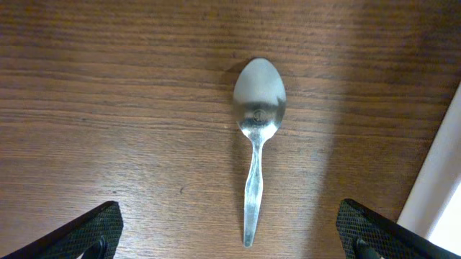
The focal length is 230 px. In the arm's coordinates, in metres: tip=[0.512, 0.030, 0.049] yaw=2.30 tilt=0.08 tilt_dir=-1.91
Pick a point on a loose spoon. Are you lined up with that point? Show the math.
Loose spoon: pixel (253, 165)
Where the gripper would land: (233, 149)
Error right in the picture ≈ 0.012 m
Error up in the picture ≈ -0.007 m
Picture right, in the arm's axes = (cos(yaw), sin(yaw)) = (cos(2.30), sin(2.30)) = (-0.666, 0.746)
Picture up, in the arm's axes = (-sin(yaw), cos(yaw)) = (-0.746, -0.666)
Move = error right * picture right + error up * picture up = 0.012 * (-0.666, 0.746) + (-0.007) * (-0.746, -0.666) = (-0.003, 0.014) m
Target = tip + move = (0.512, 0.030) + (-0.003, 0.014) = (0.509, 0.044) m
Length of the move = sqrt((-0.003)^2 + 0.014^2) = 0.014 m
Lined up (within 0.02 m)? 0.014 < 0.02, so yes
